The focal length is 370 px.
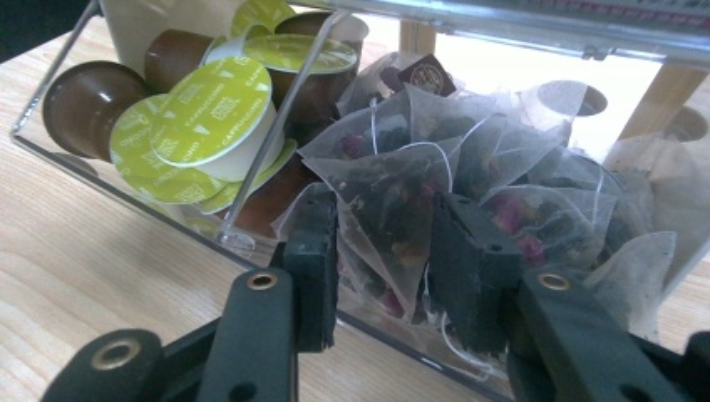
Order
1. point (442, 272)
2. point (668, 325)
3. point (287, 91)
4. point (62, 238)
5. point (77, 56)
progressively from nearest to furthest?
1. point (442, 272)
2. point (287, 91)
3. point (668, 325)
4. point (62, 238)
5. point (77, 56)

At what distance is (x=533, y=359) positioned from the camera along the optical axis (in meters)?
0.065

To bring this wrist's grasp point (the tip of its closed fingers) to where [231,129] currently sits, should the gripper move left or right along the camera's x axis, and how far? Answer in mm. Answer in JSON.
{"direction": "left", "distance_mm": 53}

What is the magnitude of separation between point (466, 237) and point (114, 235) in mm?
225

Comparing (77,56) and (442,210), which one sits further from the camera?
(77,56)

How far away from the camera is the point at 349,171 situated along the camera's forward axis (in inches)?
4.81

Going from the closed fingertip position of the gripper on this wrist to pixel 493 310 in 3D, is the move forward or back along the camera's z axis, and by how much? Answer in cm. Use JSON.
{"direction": "back", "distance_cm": 4.0}

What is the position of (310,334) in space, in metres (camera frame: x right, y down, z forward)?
(-0.009, 0.027, 0.073)

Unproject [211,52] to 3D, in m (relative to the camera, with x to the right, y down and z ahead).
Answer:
(-0.072, -0.074, 0.182)

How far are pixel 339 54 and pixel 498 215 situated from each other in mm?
94

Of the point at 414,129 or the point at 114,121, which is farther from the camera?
the point at 114,121

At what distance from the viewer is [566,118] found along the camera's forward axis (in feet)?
0.467

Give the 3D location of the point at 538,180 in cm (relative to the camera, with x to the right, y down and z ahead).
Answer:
(6.5, -0.7, 12.8)

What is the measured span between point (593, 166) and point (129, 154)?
0.590ft

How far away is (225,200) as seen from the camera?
5.68 inches

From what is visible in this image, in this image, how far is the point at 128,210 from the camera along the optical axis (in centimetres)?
23.7

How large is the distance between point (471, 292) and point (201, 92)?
0.127 m

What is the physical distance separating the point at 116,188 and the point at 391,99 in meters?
0.113

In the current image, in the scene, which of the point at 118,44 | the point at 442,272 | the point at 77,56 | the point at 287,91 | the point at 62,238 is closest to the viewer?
the point at 442,272

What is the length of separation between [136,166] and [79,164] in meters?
0.029

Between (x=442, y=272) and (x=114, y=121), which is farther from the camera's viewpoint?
(x=114, y=121)

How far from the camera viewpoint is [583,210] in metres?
0.115

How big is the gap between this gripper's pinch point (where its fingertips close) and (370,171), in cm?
1.9

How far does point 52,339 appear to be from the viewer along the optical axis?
18.2 cm

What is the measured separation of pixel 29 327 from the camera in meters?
0.187

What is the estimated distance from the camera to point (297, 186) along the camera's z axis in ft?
0.498

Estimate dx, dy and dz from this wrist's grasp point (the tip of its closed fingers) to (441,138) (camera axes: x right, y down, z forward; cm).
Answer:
(2.4, -3.0, 2.6)
